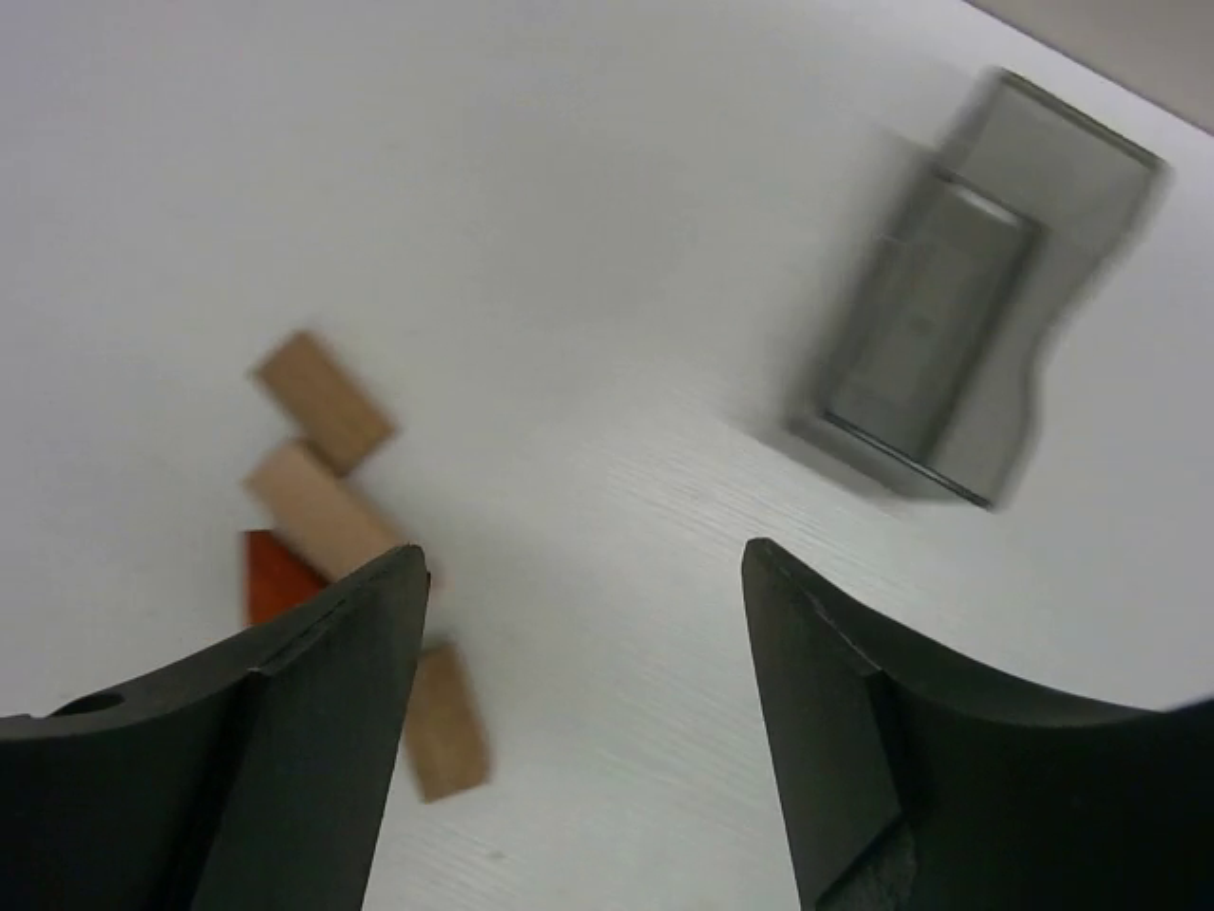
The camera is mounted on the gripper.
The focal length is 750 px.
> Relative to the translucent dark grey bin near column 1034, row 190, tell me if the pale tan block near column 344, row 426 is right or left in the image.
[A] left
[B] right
A
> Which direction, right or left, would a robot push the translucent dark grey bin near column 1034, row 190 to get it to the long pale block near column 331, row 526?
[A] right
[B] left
B
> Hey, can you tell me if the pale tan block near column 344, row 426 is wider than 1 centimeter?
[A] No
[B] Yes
B
